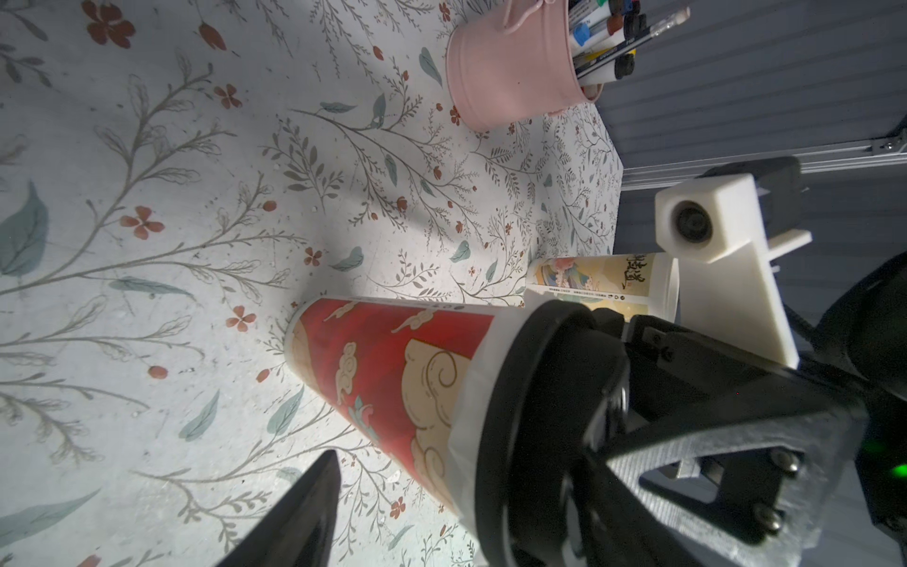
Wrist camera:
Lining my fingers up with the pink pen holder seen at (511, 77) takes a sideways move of 2.0in right.
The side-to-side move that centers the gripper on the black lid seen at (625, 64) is 4.9in right.
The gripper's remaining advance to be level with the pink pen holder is 9.7in.
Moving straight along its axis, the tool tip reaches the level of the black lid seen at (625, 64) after 8.3in.
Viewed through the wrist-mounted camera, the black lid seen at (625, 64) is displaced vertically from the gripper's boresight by 4.6in up.
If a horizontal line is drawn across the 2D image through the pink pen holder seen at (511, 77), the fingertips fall below it.
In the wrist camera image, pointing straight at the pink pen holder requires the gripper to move up.
